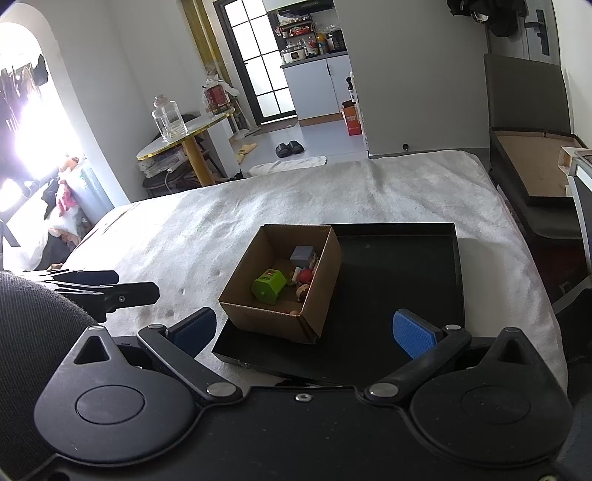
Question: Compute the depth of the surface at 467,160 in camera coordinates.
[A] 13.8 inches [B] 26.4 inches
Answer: [B] 26.4 inches

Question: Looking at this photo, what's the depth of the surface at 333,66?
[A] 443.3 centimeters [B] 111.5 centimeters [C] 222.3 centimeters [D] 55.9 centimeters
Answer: [C] 222.3 centimeters

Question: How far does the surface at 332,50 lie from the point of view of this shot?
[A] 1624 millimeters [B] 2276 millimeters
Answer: [B] 2276 millimeters

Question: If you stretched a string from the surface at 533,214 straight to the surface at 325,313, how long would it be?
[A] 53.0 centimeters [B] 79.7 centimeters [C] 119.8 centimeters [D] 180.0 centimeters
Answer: [A] 53.0 centimeters

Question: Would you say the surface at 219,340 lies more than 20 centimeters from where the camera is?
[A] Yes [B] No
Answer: [A] Yes

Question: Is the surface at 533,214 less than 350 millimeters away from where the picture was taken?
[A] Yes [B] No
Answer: [B] No

